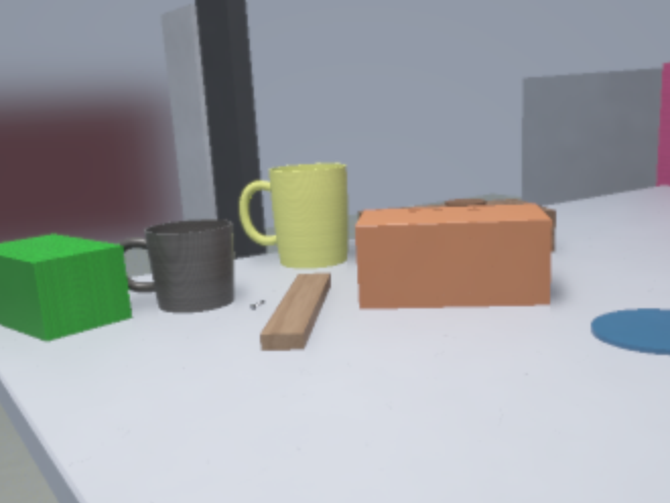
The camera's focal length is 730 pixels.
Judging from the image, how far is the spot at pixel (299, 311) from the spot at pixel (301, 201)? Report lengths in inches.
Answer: 8.4
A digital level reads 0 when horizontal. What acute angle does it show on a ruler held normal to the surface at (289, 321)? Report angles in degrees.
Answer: 90
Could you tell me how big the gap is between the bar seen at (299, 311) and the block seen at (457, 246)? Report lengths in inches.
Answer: 1.3
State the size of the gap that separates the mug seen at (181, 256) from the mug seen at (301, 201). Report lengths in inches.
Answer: 4.1
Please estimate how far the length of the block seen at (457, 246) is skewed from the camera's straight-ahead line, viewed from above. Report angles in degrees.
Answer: 82
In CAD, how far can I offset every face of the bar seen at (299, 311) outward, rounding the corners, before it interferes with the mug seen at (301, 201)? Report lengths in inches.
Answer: 3.0
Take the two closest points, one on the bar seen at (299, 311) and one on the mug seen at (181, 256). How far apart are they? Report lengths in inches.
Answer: 2.0
